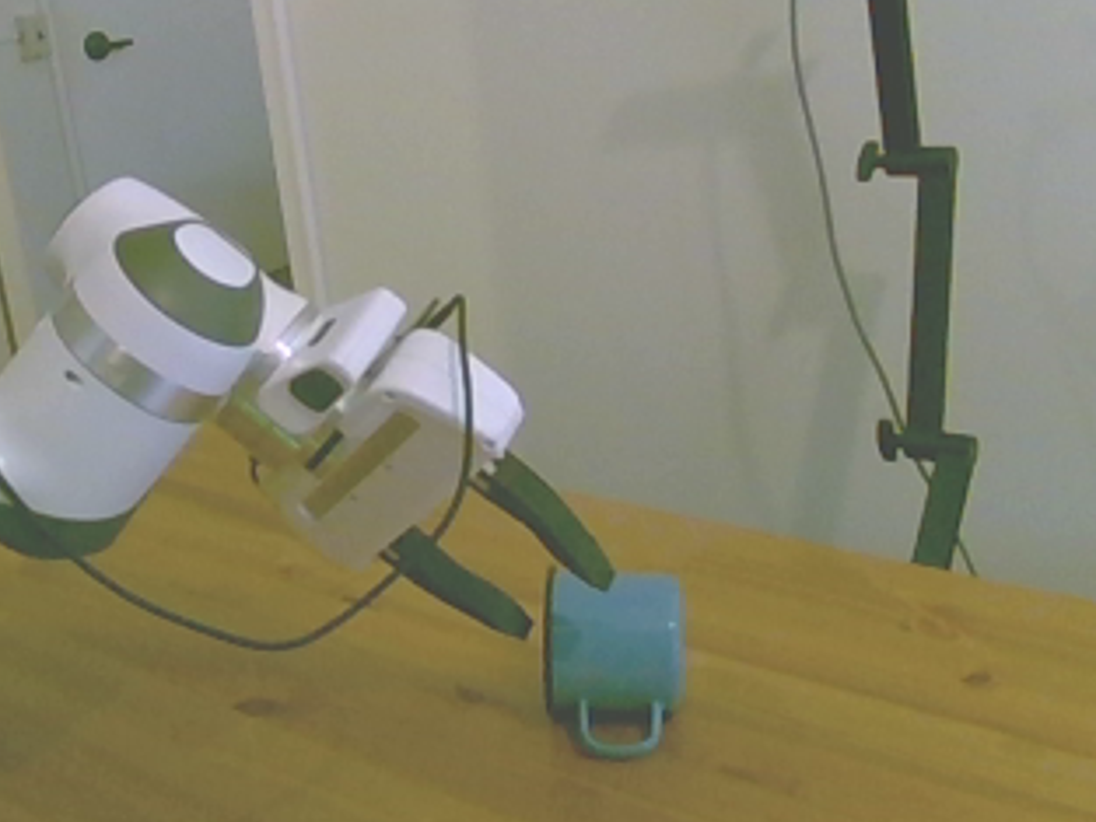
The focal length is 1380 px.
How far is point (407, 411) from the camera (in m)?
0.72
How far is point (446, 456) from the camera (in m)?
0.73
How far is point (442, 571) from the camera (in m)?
0.81
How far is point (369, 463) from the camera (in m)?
0.77
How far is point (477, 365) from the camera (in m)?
0.72
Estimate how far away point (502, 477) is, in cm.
73.5
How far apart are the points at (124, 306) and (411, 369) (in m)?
0.15
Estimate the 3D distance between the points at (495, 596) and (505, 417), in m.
0.16
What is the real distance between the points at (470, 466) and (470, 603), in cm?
12.8
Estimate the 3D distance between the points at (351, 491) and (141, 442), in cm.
16.5
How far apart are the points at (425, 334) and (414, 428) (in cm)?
5.0
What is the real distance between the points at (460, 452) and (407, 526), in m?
0.11
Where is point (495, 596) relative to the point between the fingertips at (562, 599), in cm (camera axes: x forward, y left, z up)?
3.0, 3.5, -0.5
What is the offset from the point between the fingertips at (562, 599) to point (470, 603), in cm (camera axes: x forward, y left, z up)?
2.4, 5.0, -0.8
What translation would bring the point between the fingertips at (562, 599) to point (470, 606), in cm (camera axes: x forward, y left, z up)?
2.6, 5.0, -1.1
